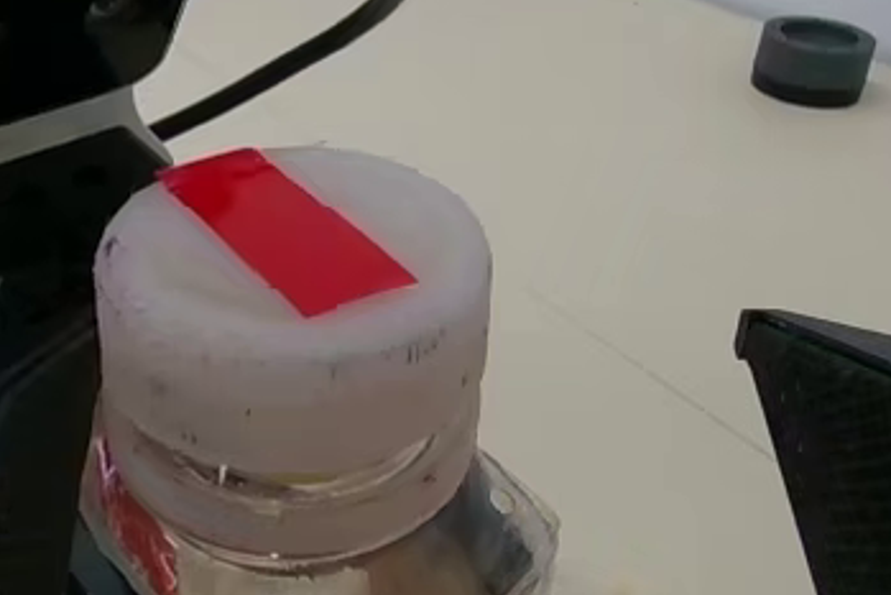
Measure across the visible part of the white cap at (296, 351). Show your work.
Actual size ≈ 3.9 cm
Endpoints: (103, 351), (486, 351)
Apparent size = 486 - 103 = 383 px
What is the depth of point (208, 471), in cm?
9.9
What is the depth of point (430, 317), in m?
0.096
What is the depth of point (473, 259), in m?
0.103
